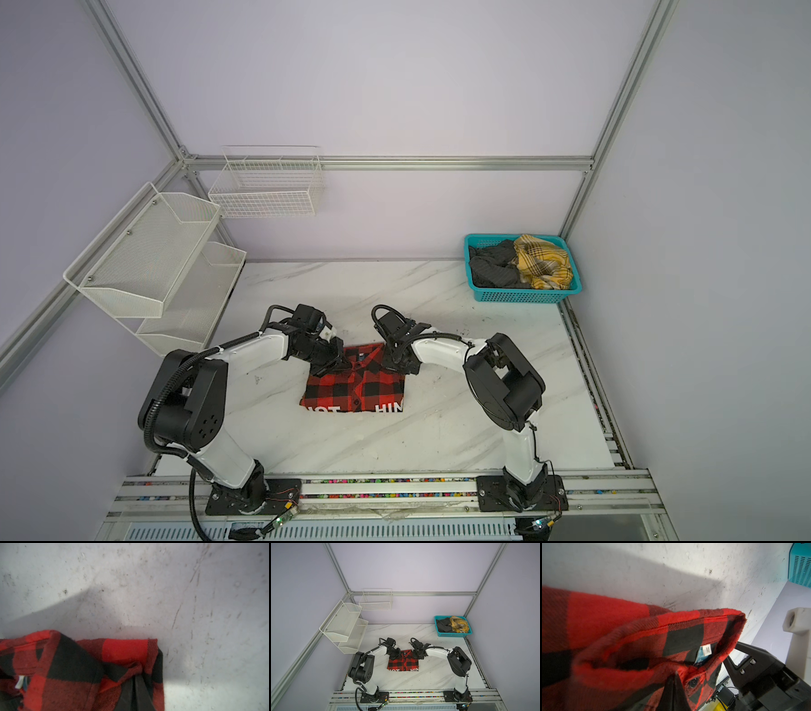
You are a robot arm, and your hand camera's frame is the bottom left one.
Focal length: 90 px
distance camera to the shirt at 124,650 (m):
0.084
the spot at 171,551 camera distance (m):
0.073
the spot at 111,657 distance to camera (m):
0.086
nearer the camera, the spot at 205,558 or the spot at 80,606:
spot at 205,558
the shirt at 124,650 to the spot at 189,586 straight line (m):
0.073
